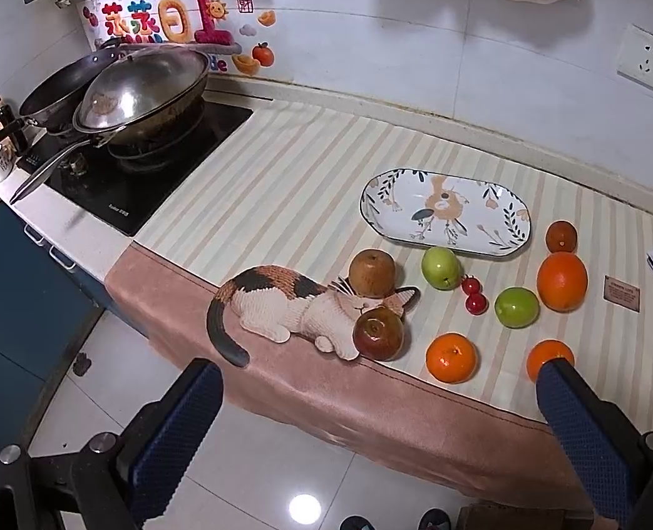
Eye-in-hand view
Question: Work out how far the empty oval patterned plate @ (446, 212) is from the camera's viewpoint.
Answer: Approximately 0.603 metres

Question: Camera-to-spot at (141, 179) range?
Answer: Approximately 0.733 metres

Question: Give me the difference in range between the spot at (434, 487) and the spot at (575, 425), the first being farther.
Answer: Approximately 0.938 metres

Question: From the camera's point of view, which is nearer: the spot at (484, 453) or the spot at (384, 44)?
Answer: The spot at (484, 453)

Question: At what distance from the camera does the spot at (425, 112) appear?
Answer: Approximately 0.706 metres

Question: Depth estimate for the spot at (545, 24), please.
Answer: Approximately 0.443 metres

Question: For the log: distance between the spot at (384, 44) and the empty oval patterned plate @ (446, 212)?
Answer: Approximately 0.342 metres

